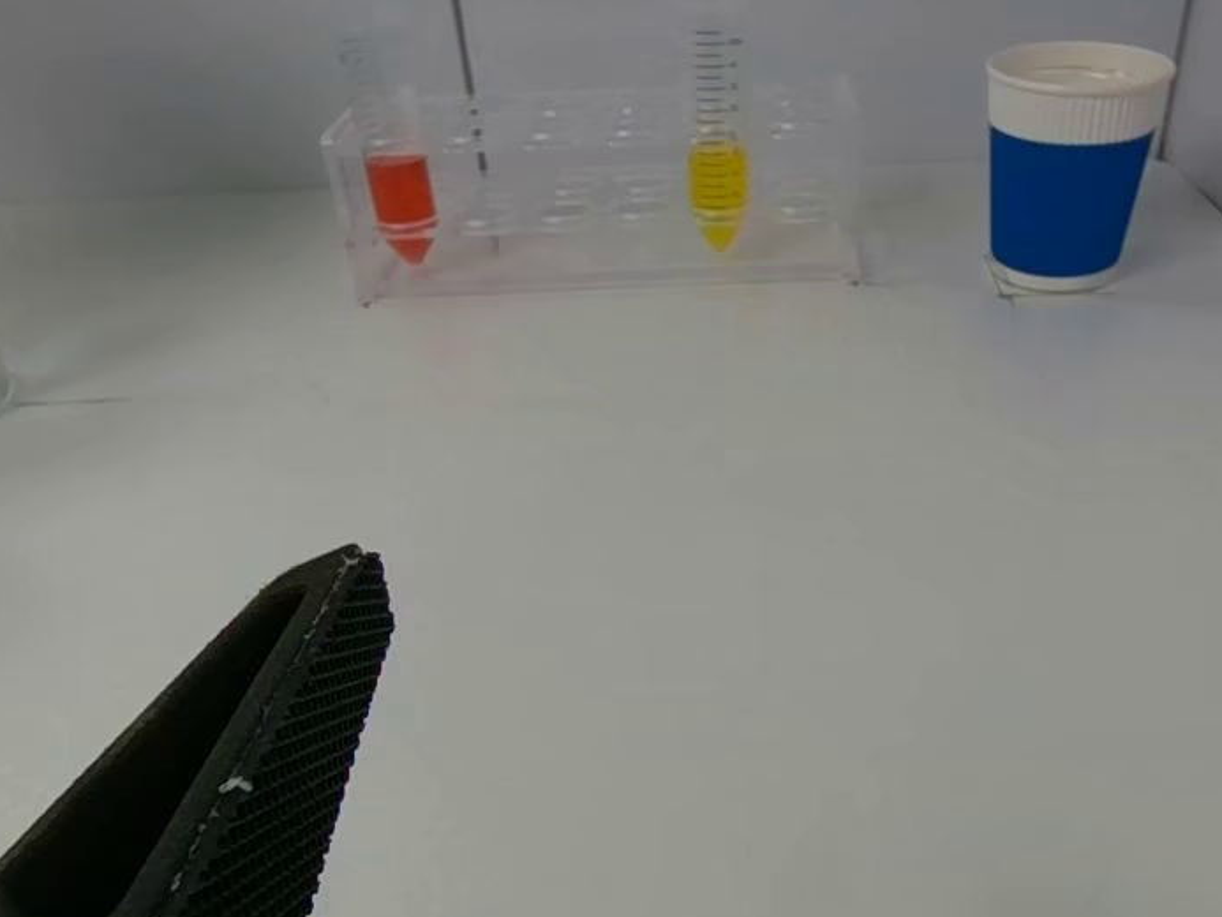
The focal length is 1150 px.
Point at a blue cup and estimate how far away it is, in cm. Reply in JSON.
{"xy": [1081, 90], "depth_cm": 45.4}
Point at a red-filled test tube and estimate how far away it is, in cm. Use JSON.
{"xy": [399, 178], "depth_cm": 51.6}
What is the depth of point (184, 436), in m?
0.442
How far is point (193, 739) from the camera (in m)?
0.095
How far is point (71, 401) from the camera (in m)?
0.468
